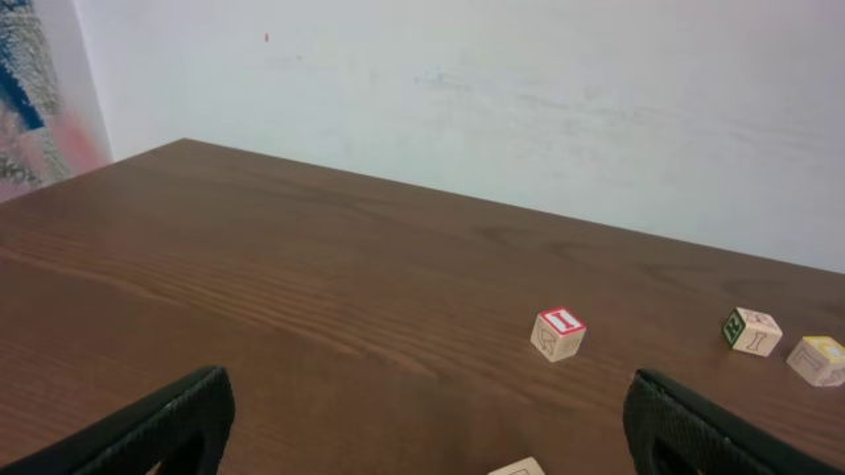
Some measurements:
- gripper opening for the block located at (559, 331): 4 cm
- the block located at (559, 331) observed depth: 35 cm
